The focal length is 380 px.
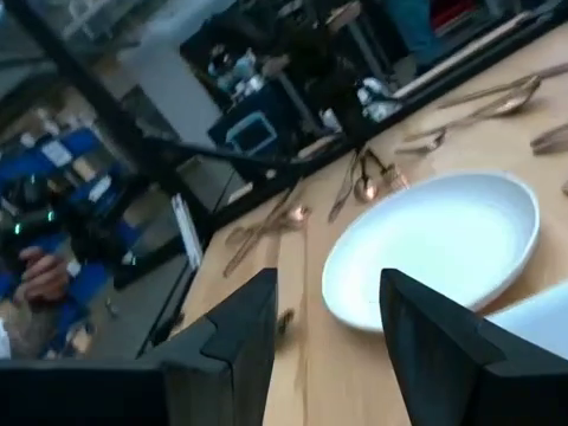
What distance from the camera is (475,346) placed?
63 millimetres

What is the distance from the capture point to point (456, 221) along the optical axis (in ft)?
1.173

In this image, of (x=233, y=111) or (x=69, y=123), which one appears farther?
(x=69, y=123)

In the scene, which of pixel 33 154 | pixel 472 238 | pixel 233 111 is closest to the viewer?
pixel 472 238

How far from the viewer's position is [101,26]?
11.712 ft

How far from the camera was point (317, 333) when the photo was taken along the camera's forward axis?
35.9cm

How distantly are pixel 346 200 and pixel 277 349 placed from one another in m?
0.250

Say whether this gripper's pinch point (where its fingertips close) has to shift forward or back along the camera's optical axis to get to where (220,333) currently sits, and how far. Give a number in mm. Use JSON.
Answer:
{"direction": "back", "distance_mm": 41}

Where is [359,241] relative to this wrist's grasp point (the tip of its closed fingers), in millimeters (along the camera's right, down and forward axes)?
(68, 12, 303)

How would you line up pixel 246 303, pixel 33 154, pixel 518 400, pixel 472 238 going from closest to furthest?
1. pixel 518 400
2. pixel 246 303
3. pixel 472 238
4. pixel 33 154

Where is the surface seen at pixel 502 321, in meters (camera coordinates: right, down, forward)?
(0.118, 0.058, 0.202)

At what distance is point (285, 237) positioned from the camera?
573 millimetres

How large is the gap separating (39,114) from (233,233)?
417.0 centimetres

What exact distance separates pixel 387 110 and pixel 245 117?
2254mm

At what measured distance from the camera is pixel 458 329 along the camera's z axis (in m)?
0.069

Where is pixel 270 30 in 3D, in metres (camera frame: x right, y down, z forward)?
(-0.017, -0.235, 0.492)

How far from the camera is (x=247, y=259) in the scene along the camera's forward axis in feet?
1.952

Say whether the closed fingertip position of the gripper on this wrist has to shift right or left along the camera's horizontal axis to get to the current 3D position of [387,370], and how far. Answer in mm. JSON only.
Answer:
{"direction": "right", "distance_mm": 63}

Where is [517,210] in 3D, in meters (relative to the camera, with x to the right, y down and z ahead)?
(0.192, -0.002, 0.308)

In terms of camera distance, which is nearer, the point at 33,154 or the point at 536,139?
the point at 536,139

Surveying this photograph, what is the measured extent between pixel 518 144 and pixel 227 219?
0.541 meters

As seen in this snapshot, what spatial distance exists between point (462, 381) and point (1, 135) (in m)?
4.645

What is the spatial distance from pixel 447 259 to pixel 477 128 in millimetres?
243

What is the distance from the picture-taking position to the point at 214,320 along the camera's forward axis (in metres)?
0.072

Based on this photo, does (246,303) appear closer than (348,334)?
Yes

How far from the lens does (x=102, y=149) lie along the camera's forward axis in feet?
13.867

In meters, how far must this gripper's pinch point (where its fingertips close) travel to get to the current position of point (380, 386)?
0.203
